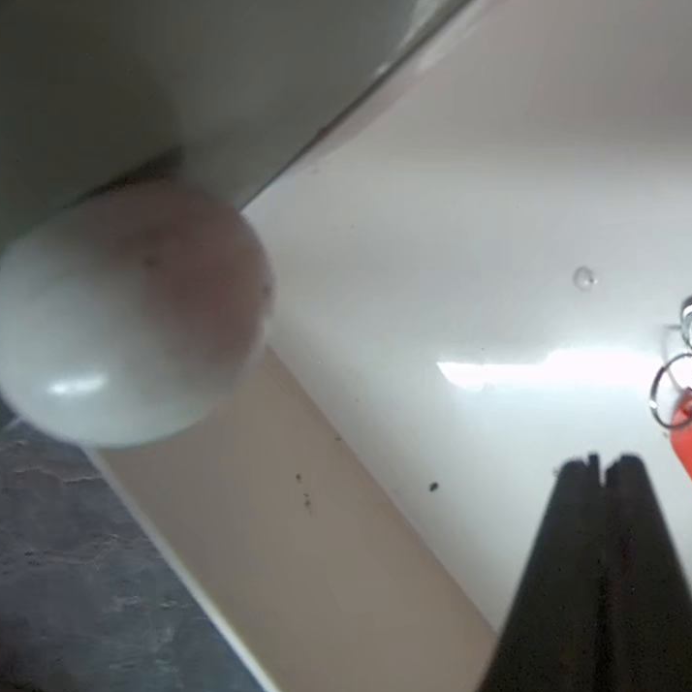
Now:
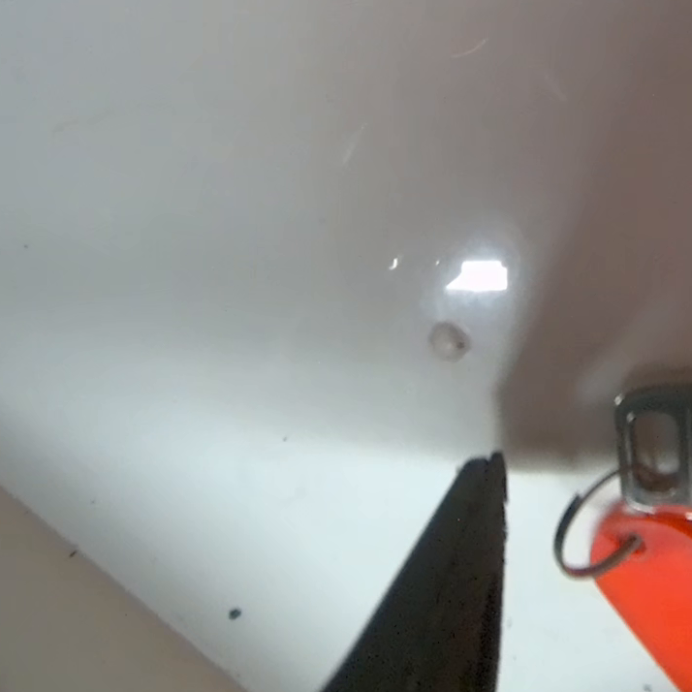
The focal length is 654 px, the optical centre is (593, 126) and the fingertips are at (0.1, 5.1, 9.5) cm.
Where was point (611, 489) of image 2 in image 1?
[681, 367]
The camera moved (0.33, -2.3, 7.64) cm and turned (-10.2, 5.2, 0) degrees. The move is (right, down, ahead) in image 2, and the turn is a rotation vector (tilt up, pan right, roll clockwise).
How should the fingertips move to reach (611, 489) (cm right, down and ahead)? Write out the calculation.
Same point in image 1: (681, 367)
Lens distortion: small
Corrected for the turn = (681, 367) rotated by (10.2, -5.2, 0) degrees = (618, 240)
Parallax in y = 240 - 489 = -249 px
Pixels from centre = 240 - 126 = 114 px
Depth = (focal length * move down - pixels from centre * move ahead) / parallax = (654 * (-2.3) - 114 * 7.64) / (-249) = (-1504.2 - 870.96) / (-249) = -2375.16 / (-249) = 9.5 cm
Right of the camera ≈ 0.3 cm
Down from the camera ≈ 5.0 cm
Offset = (right, down, depth) - fingertips = (0.3, 5.0, 9.5) - (0.1, 5.1, 9.5) = (0.2, -0.1, 0.0) cm
Between the fingers? yes
